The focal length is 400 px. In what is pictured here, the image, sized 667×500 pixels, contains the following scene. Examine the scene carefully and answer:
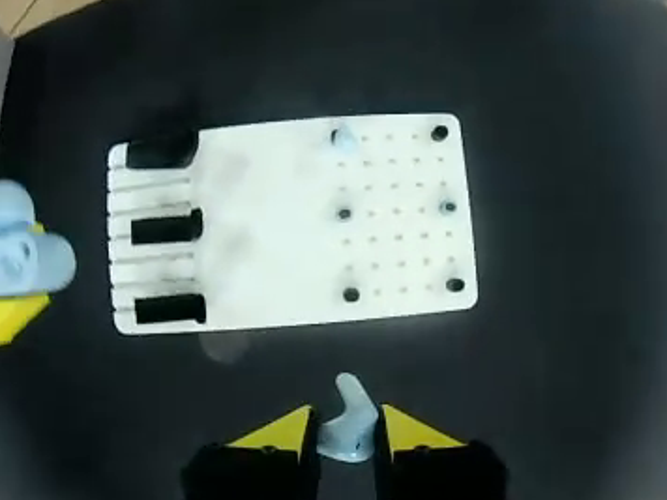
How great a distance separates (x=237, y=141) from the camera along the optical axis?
0.984 feet

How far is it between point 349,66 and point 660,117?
13.62 inches

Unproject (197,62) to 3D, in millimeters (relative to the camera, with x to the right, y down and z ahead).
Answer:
(-122, -166, 310)

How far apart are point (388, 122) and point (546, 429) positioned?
12.01 inches

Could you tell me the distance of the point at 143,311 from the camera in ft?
0.886

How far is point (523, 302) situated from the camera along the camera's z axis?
0.990ft

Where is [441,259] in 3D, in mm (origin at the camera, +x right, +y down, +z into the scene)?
(82, 7, 297)

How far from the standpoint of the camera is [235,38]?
1.019ft

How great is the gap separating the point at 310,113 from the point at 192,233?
133 millimetres

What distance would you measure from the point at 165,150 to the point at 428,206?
0.672 feet

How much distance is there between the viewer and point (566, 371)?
30.0cm

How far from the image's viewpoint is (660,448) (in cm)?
29.6

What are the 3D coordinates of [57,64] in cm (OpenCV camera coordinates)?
(-29.6, -19.9, 31.0)

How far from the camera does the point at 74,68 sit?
12.21 inches

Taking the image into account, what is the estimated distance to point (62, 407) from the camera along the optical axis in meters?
0.295

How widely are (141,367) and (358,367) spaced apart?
0.184m

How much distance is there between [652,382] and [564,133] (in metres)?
0.277

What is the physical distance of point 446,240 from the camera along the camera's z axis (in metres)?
0.298
